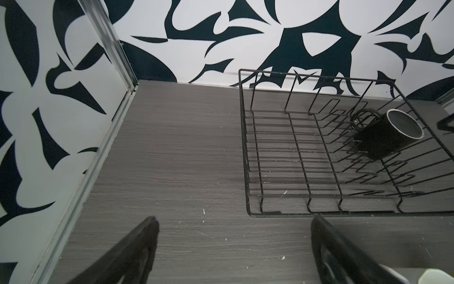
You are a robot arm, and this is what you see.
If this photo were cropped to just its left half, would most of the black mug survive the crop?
no
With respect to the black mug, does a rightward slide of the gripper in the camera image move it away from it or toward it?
toward it
